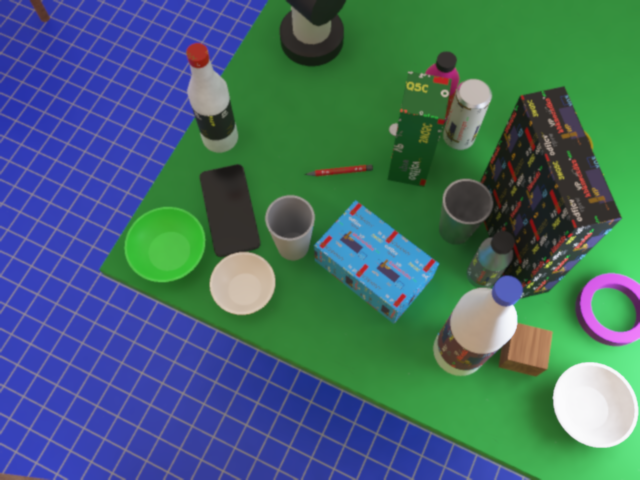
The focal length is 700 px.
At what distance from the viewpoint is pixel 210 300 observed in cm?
106.8

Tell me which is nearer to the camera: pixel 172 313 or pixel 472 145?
pixel 472 145

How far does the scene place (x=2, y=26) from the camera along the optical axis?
205.9 centimetres

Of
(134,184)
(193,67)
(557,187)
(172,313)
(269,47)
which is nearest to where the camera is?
(557,187)

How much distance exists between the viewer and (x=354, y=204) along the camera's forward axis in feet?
3.453

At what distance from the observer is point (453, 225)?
1020 mm

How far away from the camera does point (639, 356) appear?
3.388 ft

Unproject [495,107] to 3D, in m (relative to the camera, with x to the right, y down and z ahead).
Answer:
(0.300, -0.227, 1.192)

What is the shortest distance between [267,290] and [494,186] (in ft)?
1.224

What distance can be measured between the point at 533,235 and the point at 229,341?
966 millimetres

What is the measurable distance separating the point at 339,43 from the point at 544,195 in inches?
20.06

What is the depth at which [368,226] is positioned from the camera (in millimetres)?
1039

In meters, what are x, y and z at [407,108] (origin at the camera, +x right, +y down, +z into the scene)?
(0.119, -0.179, 0.949)

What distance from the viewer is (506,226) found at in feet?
3.333

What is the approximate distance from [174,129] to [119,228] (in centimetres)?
32.0

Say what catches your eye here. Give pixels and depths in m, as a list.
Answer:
- bowl [242, 283]: 1.074 m
- can [467, 113]: 1.056 m

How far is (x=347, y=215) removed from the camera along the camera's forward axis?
3.432ft

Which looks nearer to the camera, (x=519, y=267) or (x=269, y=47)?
(x=519, y=267)
